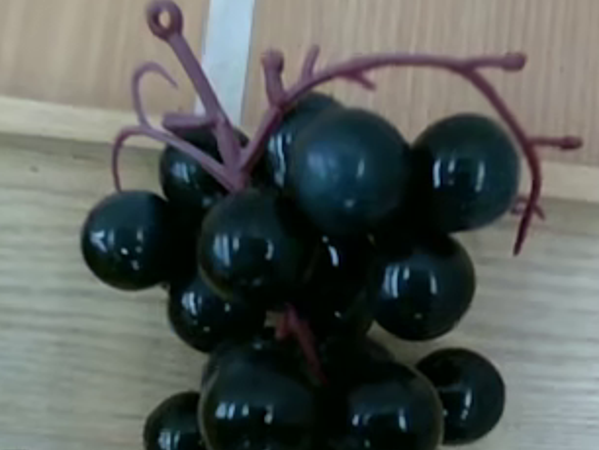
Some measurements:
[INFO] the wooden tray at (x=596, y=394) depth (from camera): 0.18 m
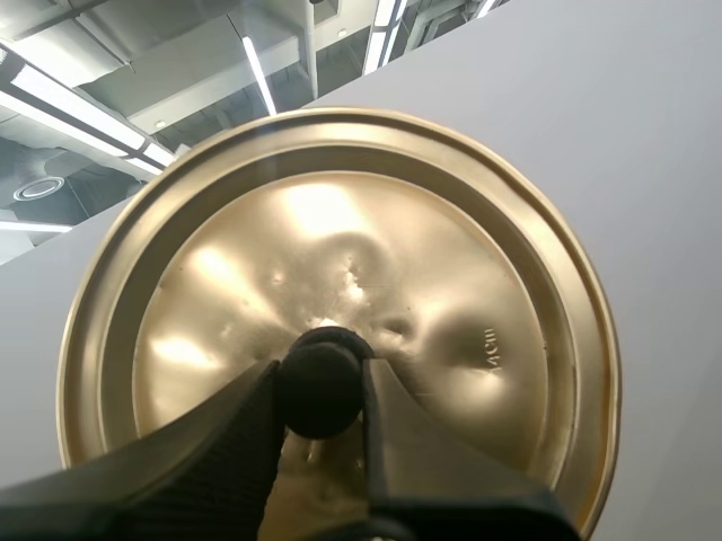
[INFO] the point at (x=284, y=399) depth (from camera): 0.12 m
